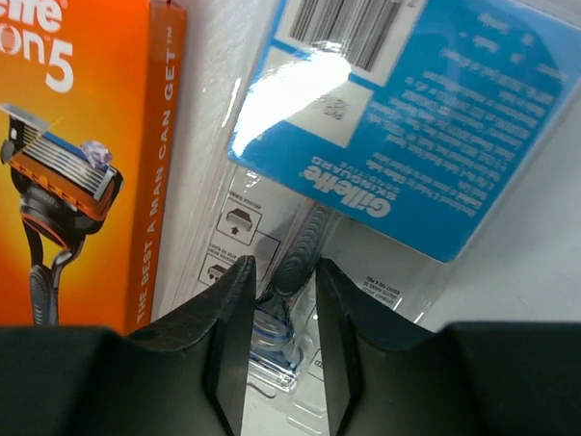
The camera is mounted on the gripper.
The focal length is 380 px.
What's the camera's distance to the spot at (248, 118)?
A: 58 mm
B: 117 mm
C: 83 mm
D: 166 mm
B
Let me know the depth of the spot at (301, 101).
A: 323 mm
B: 227 mm
C: 112 mm
D: 159 mm
C
In the actual world, the spot at (177, 100) is how far from the spot at (414, 263)?
A: 13 mm
B: 26 mm
C: 109 mm
D: 53 mm
C
Depth of the spot at (155, 253) from the viewer?
A: 165 mm
B: 107 mm
C: 255 mm
A
the camera and the spot at (414, 263) more than 58 mm apart?
A: No
B: Yes
B
distance from camera to the spot at (177, 100)?
A: 282 mm
B: 1090 mm
C: 554 mm
D: 144 mm
D
